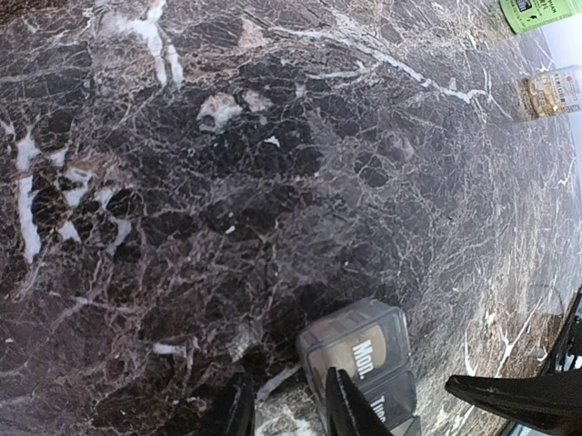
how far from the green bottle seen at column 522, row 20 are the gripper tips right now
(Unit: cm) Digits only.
41.4
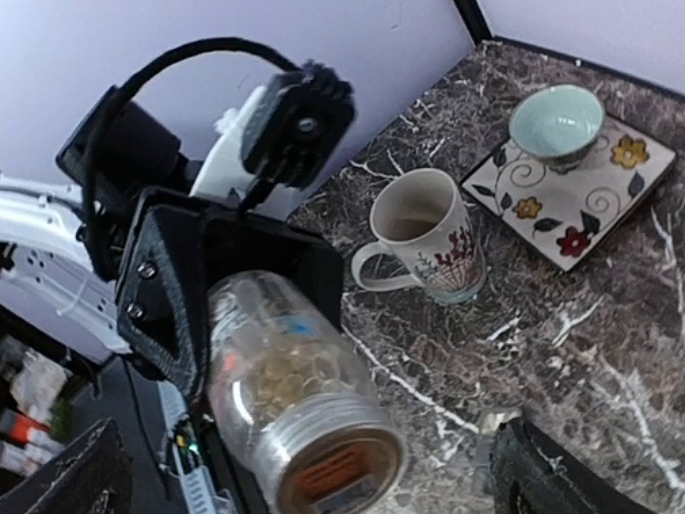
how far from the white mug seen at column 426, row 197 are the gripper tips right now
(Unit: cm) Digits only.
40.3
